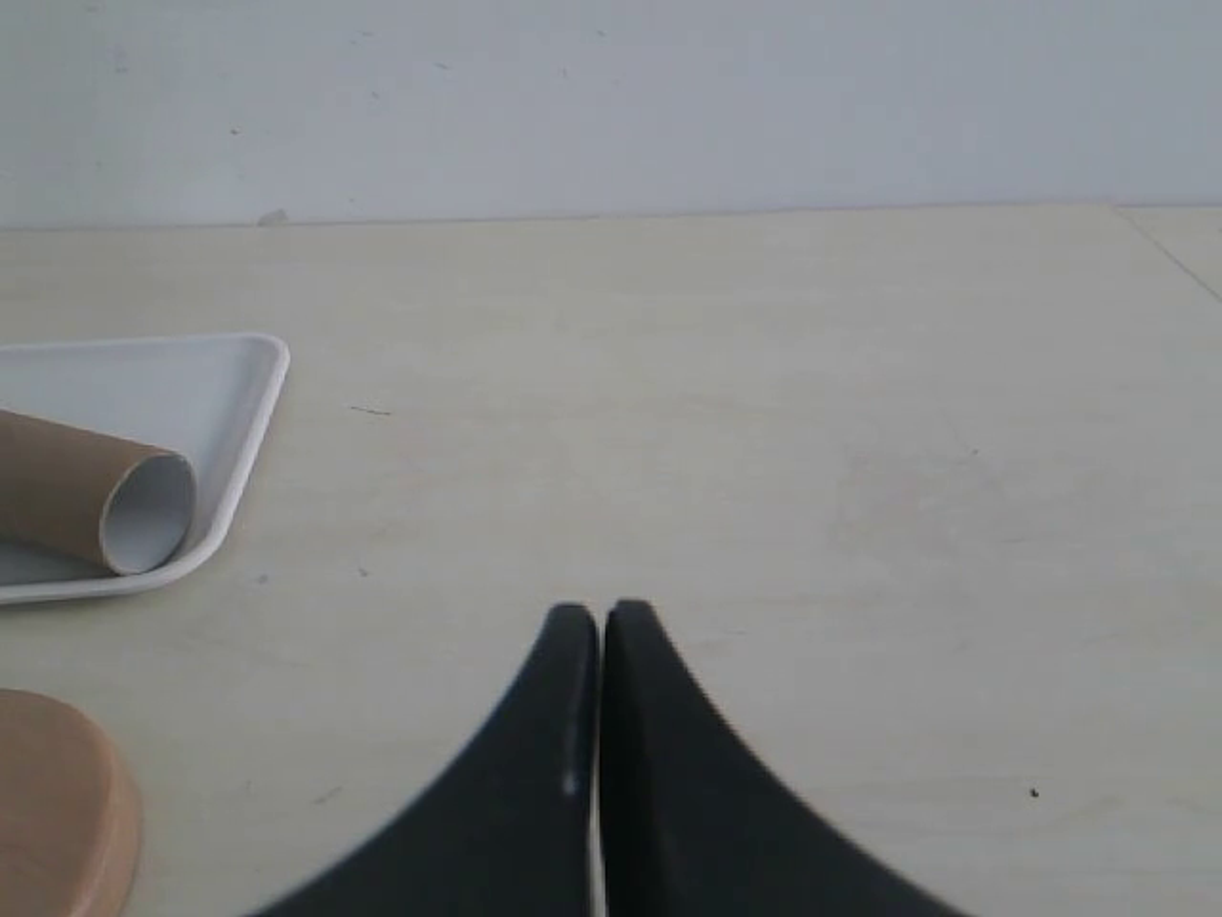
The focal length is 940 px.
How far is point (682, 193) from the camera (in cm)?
66.0
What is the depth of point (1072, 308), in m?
0.545
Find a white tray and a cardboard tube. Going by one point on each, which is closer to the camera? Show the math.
White tray: pixel (197, 396), depth ≈ 48.6 cm
Cardboard tube: pixel (107, 501), depth ≈ 35.6 cm
Depths: 35.6 < 48.6
Closer to the camera: cardboard tube
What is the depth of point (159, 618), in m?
0.365
